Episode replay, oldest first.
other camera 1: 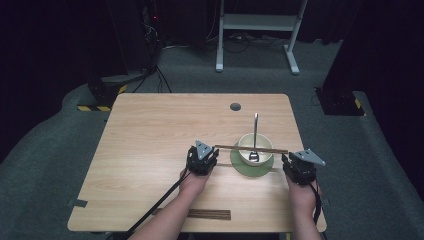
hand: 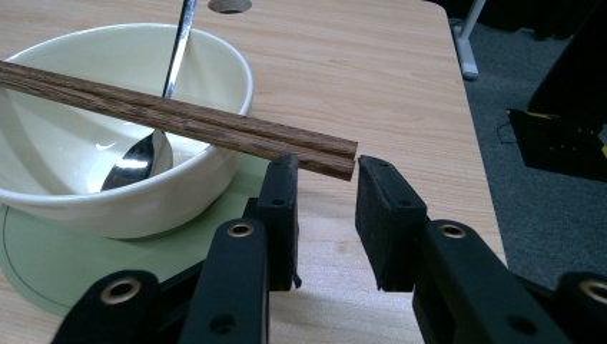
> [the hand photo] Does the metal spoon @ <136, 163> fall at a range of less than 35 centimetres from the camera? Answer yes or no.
yes
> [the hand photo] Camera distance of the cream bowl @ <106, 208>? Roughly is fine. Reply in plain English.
The distance between the camera and the cream bowl @ <106, 208> comes out to 10 centimetres.
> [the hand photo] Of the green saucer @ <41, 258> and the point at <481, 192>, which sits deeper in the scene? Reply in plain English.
Between the green saucer @ <41, 258> and the point at <481, 192>, the object deeper in the scene is the point at <481, 192>.
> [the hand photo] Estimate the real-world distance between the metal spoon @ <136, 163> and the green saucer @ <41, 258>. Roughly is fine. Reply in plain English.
The straight-line distance between the metal spoon @ <136, 163> and the green saucer @ <41, 258> is 7 centimetres.
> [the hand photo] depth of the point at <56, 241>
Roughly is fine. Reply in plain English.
Seen from the camera, the point at <56, 241> lies at a depth of 16 centimetres.
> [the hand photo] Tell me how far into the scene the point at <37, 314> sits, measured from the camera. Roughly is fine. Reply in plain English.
The distance from the camera to the point at <37, 314> is 14 centimetres.
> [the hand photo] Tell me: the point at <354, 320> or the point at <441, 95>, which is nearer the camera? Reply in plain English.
Of the point at <441, 95> and the point at <354, 320>, the one nearer the lens is the point at <354, 320>.
